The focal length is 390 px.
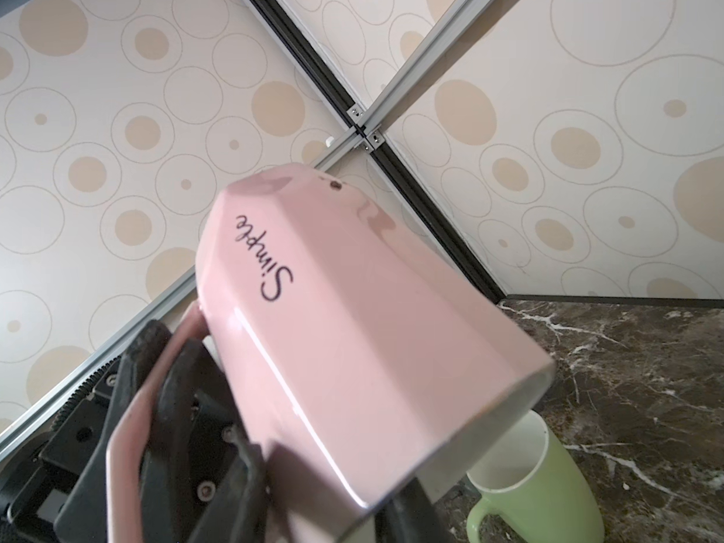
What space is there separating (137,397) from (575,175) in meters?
0.564

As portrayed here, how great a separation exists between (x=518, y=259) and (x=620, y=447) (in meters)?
0.359

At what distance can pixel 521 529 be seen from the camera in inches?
14.52

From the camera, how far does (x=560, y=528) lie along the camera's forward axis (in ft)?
1.169

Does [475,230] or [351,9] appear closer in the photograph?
[351,9]

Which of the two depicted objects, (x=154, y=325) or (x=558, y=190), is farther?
(x=558, y=190)

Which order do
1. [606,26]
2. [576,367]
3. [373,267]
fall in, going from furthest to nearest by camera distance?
[576,367] → [606,26] → [373,267]

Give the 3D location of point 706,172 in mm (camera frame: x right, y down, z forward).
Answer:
(343, -96, 427)

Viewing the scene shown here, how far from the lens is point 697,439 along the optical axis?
0.392m

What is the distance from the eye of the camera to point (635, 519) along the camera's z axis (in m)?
0.377

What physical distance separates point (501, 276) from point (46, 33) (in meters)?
0.921

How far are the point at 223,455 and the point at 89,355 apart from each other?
59.0 centimetres

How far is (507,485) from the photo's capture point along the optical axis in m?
0.365

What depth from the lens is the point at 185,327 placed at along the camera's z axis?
0.126 m

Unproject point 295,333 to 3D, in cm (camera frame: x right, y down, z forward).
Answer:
(-1.6, 1.3, 9.0)

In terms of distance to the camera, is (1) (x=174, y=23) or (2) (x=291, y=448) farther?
(1) (x=174, y=23)

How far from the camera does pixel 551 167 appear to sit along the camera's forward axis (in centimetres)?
55.0

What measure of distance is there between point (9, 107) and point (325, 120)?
1.771 ft

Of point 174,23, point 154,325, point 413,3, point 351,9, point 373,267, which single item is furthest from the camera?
point 174,23

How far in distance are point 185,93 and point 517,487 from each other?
719 mm

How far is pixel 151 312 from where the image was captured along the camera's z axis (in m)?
0.620

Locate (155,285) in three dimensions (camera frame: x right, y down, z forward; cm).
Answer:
(-35.3, 2.1, 63.9)

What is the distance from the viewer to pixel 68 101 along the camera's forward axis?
0.597 metres
